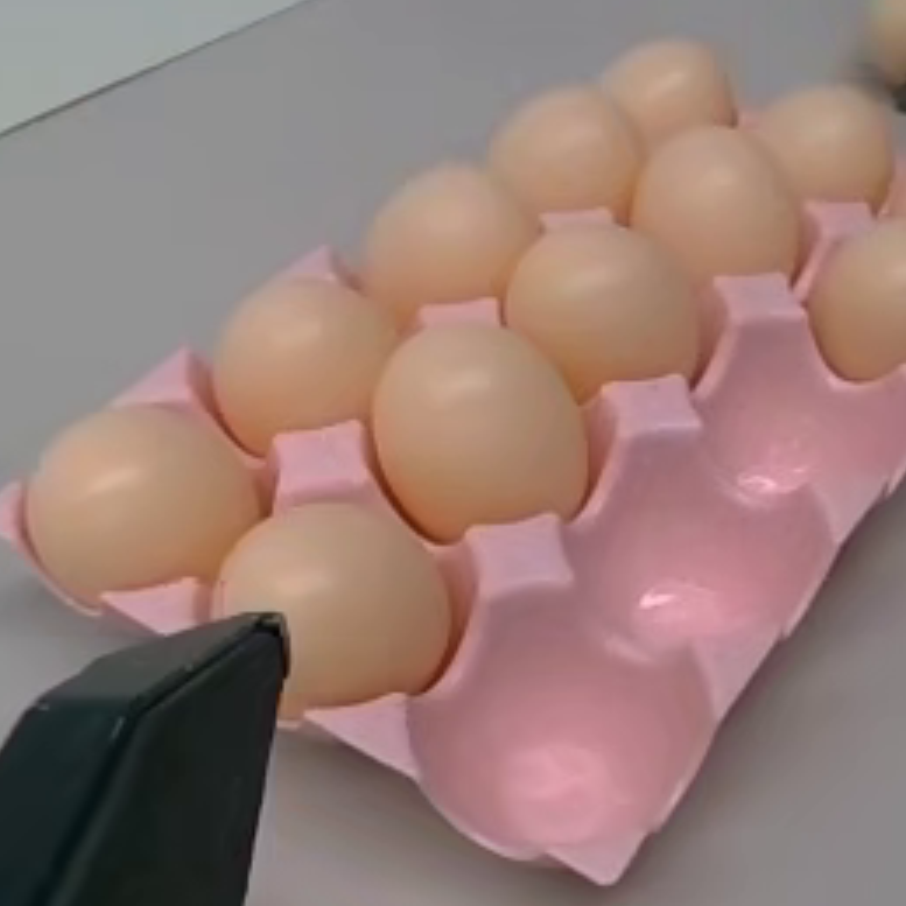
(1) width of the egg at [477, 421], in cm?
Solution: 3.8 centimetres
